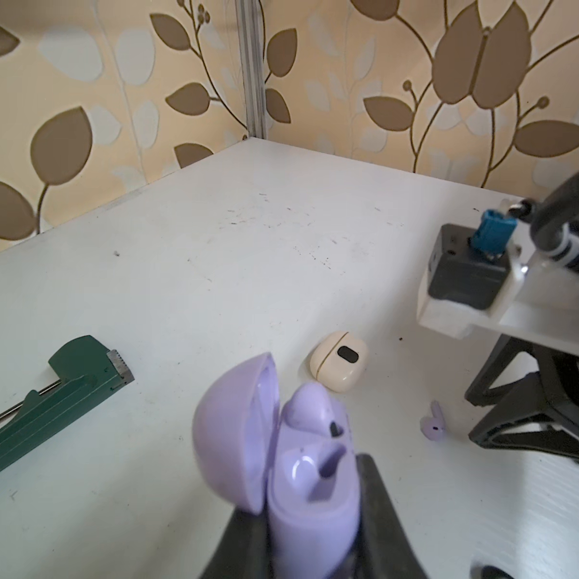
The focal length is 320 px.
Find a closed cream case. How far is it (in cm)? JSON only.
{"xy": [339, 360], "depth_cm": 27.2}
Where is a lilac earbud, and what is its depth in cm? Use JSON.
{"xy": [310, 406], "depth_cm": 8.6}
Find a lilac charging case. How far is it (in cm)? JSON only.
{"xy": [304, 480], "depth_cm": 7.4}
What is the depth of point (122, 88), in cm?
51.4
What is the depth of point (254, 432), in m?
0.073
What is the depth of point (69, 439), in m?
0.242
